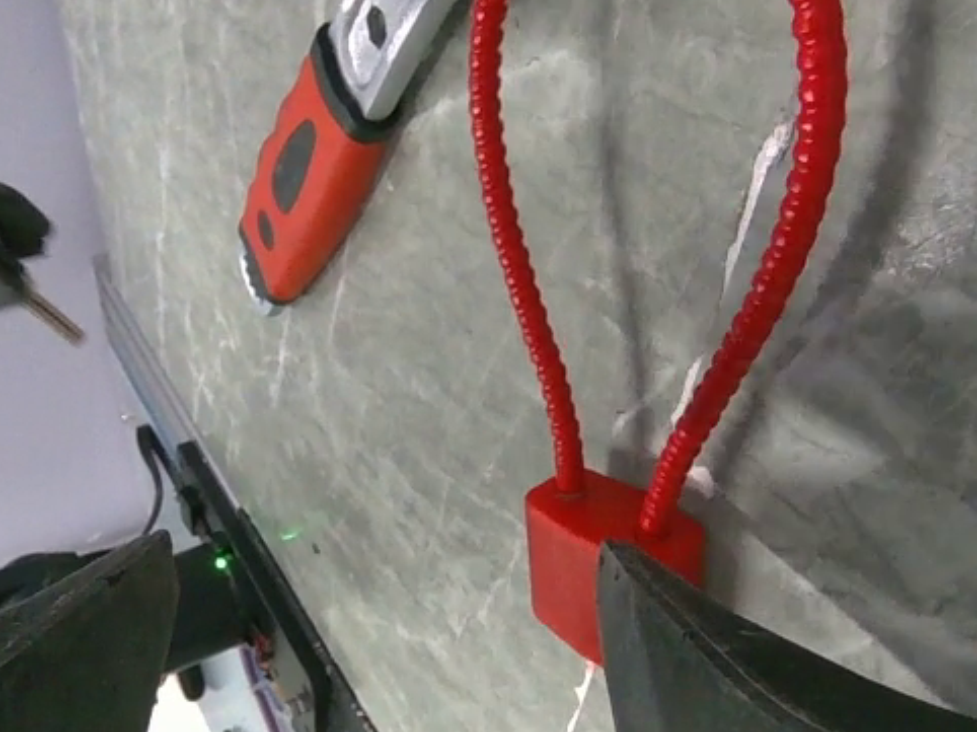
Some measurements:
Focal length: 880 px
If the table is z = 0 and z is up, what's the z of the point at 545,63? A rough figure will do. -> Roughly 0 millimetres.
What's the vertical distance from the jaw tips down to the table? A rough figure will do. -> Roughly 56 millimetres.
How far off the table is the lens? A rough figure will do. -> Roughly 107 millimetres.
